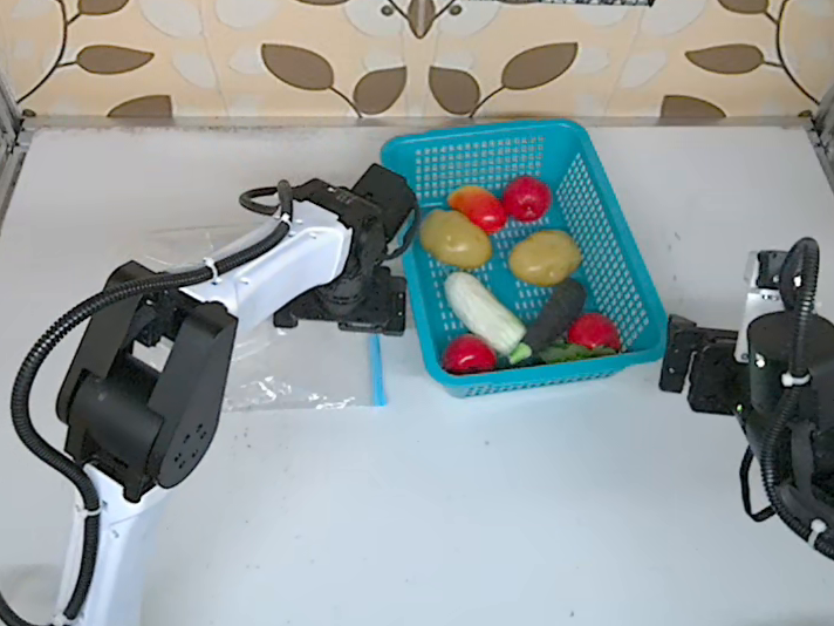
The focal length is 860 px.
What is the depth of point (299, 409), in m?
0.938
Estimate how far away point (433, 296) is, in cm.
104.7
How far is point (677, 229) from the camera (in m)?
1.101
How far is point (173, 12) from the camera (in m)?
1.120
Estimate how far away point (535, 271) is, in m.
1.016
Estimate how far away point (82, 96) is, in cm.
123.5
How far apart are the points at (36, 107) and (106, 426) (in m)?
0.812
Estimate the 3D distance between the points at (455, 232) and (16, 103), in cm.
67.3
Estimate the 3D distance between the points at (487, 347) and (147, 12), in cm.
60.7
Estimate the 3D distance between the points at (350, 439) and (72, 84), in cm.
64.6
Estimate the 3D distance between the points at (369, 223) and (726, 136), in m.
0.724
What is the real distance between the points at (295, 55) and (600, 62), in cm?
41.7
